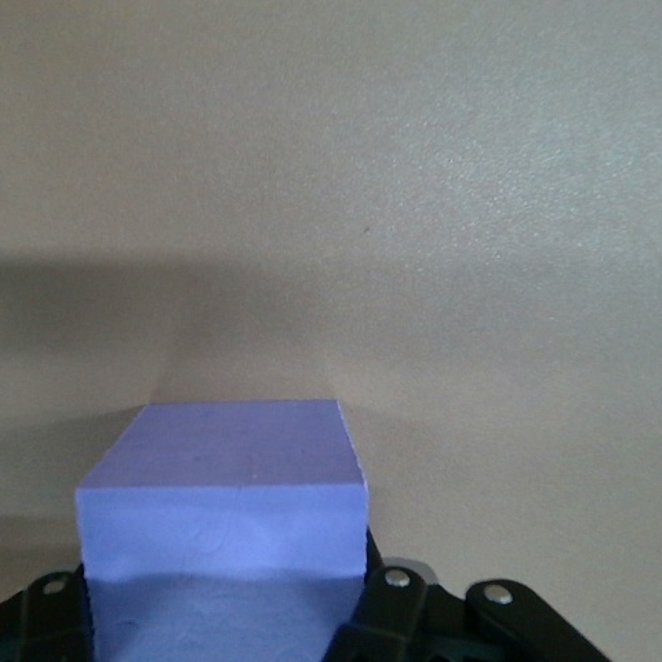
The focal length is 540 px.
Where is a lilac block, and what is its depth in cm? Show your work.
Position in the image: (224, 509)
Edges: (80, 535), (365, 529)
Span in the image = √((365 − 80)² + (535 − 529)²) = 285 px
True span ≈ 5.7 cm
Distance = focal length × true span / span in the image = 540 × 5.7 / 285 = 10.8 cm
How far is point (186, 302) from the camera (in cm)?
15.9
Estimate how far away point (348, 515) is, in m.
0.10
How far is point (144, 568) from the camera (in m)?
0.11
